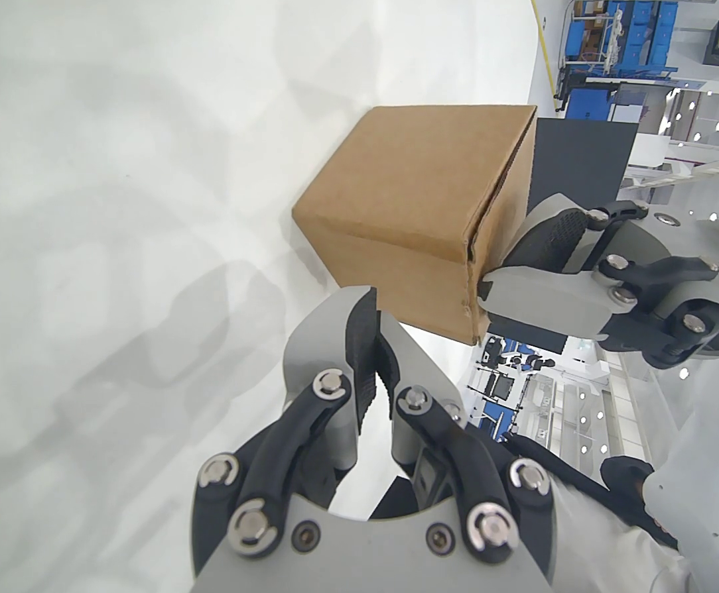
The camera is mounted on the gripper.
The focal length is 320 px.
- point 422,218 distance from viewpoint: 0.112 metres
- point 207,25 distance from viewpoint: 0.093 metres
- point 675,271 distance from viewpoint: 0.103 metres
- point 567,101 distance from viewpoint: 5.742 metres
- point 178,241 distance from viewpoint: 0.102 metres
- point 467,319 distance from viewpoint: 0.140 metres
